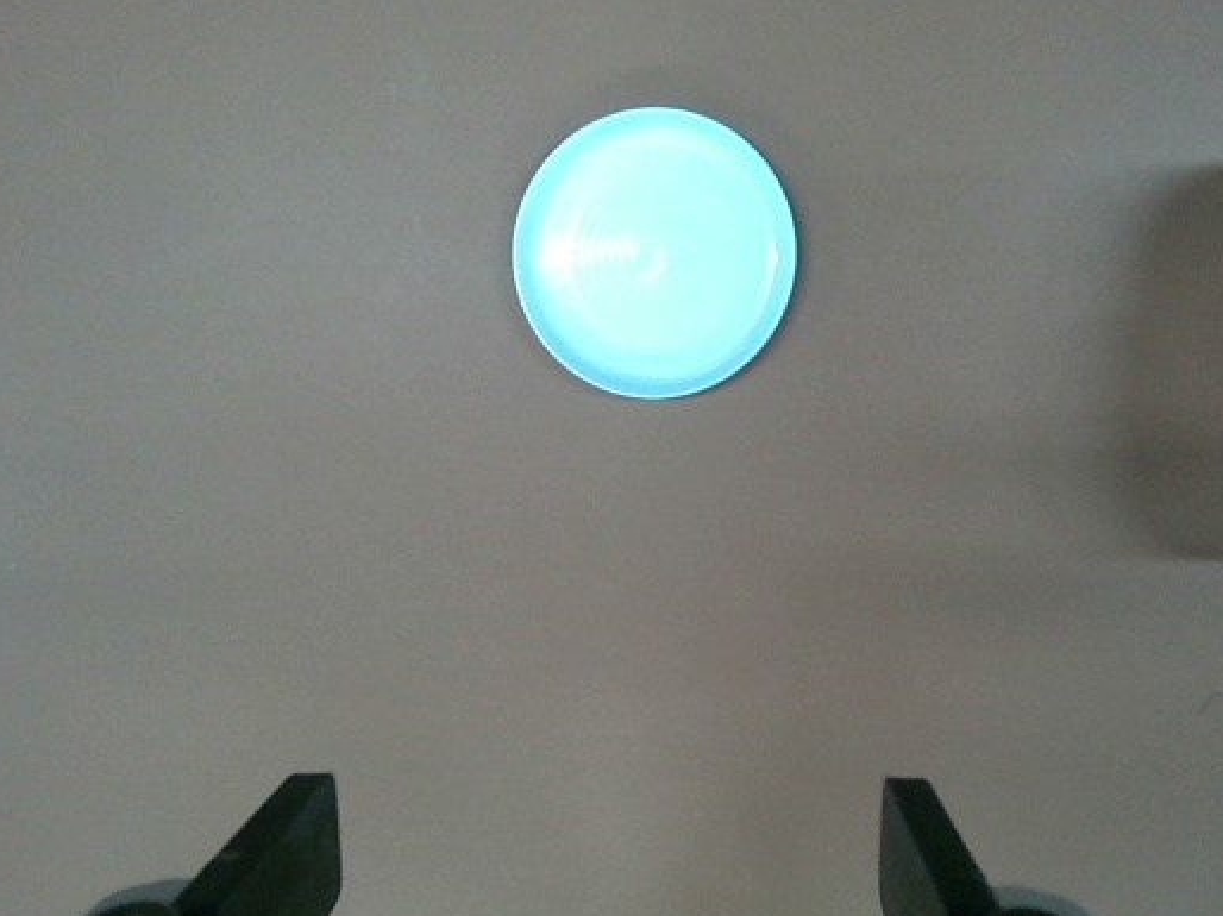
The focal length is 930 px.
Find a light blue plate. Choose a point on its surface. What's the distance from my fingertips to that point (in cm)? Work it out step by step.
Where the fingertips would meet: pixel (608, 830), depth ≈ 16.4 cm
Light blue plate: pixel (655, 234), depth ≈ 61.5 cm
Forward = object depth - fingertip depth = 61.5 - 16.4 = 45.1 cm
Right of the fingertips ≈ 0.3 cm
Down from the fingertips ≈ -22.7 cm
Total distance = √(forward² + right² + down²) = √(45.1² + 0.3² + (-22.7)²) = 50.5 cm
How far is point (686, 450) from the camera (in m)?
0.644
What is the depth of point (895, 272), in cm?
61.3
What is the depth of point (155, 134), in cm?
63.9
